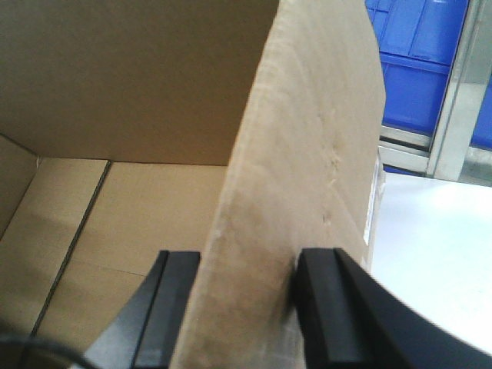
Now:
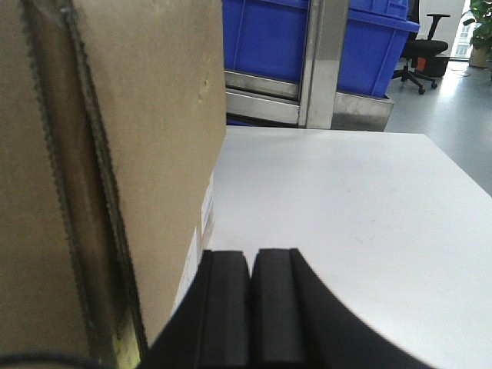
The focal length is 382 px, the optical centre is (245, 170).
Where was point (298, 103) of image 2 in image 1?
[428, 154]
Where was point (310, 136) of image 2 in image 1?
[437, 187]
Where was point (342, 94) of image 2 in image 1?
[475, 148]
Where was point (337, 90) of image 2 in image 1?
[471, 144]
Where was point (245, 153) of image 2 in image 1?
hidden
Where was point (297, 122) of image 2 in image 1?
[424, 171]
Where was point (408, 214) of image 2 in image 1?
out of view
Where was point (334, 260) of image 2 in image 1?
[438, 322]
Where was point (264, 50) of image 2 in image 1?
[400, 104]
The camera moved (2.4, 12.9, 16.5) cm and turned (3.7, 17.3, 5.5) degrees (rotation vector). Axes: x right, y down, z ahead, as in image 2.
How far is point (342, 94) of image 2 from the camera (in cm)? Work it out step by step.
Match in image 1: (475, 148)
Lens distortion: small
Without the rotation = (475, 148) rotated by (-3.7, -17.3, -5.5) degrees = (337, 160)
Parallax in y = 160 − 94 = 66 px
Pixels from centre = 160 − 170 = -10 px
Depth = (focal length × move down − pixels from centre × move ahead) ÷ parallax = (382 × 12.9 − (-10) × 16.5) ÷ 66 = (4927.8 − (-165)) ÷ 66 = 5092.8 ÷ 66 = 77.2 cm
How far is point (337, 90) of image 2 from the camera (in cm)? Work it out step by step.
Match in image 1: (471, 144)
Lens distortion: small
Without the rotation = (471, 144) rotated by (-3.7, -17.3, -5.5) degrees = (333, 157)
Parallax in y = 157 − 90 = 67 px
Pixels from centre = 157 − 170 = -13 px
Depth = (focal length × move down − pixels from centre × move ahead) ÷ parallax = (382 × 12.9 − (-13) × 16.5) ÷ 67 = (4927.8 − (-214.5)) ÷ 67 = 5142.3 ÷ 67 = 76.8 cm
